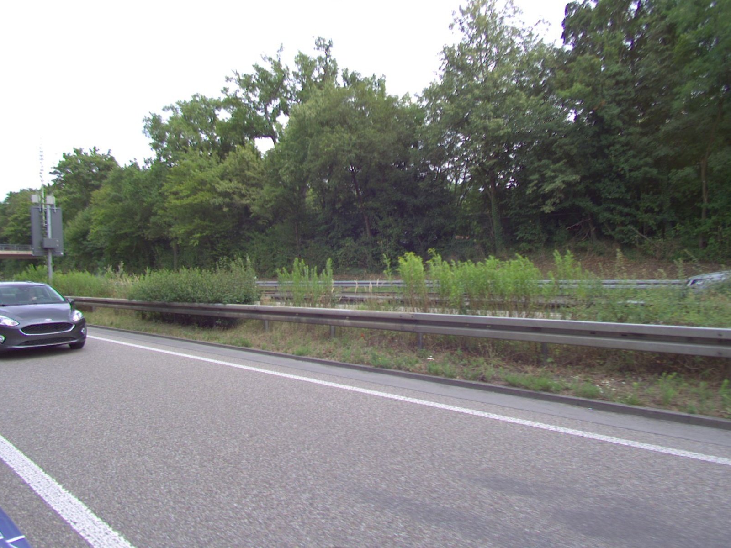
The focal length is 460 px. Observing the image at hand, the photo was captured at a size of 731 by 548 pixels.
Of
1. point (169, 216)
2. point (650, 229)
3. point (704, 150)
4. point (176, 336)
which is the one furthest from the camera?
point (169, 216)

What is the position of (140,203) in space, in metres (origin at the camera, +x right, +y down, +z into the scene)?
(-22.39, -6.80, 43.97)

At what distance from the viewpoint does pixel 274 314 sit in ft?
30.7

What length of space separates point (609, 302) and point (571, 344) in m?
0.88

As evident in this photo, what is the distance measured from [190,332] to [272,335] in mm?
2778

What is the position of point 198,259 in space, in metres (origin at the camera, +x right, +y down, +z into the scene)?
(-16.17, -1.37, 43.04)

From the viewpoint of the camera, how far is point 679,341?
5.22m

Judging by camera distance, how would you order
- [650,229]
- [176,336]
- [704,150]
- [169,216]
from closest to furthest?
[176,336] < [704,150] < [650,229] < [169,216]

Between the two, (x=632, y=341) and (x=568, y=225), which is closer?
(x=632, y=341)

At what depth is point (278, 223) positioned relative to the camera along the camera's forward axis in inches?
1675

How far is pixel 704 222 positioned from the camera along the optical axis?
66.1 feet

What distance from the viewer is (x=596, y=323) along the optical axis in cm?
565

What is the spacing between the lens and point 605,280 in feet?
23.6

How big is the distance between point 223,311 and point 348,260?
69.7 feet

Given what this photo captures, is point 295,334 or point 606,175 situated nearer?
point 295,334

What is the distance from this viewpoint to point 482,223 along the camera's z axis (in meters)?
28.6

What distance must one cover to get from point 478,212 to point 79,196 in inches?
2633

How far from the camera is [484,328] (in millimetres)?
6590

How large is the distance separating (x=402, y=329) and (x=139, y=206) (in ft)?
143

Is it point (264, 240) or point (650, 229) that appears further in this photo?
point (264, 240)

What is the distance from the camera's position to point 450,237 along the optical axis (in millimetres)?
28968

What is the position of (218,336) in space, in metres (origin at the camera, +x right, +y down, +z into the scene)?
(-3.36, 1.38, 10.22)

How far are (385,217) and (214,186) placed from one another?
15.7 meters
